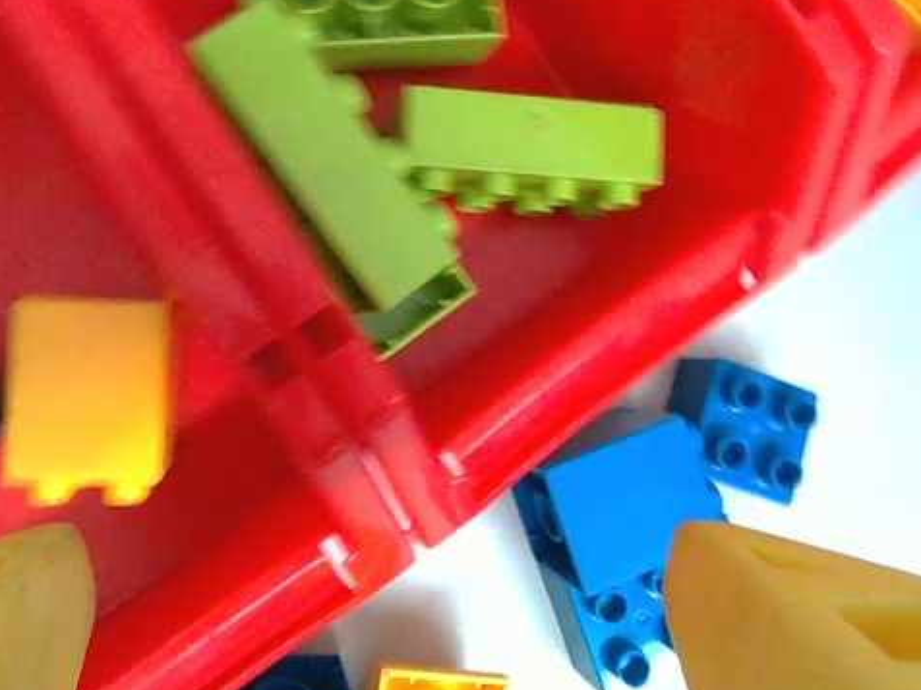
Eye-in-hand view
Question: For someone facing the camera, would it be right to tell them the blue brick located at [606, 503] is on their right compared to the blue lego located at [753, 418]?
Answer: yes

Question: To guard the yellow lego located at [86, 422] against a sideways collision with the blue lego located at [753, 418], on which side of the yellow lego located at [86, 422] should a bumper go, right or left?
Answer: right

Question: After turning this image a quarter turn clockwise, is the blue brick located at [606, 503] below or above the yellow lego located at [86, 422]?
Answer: below

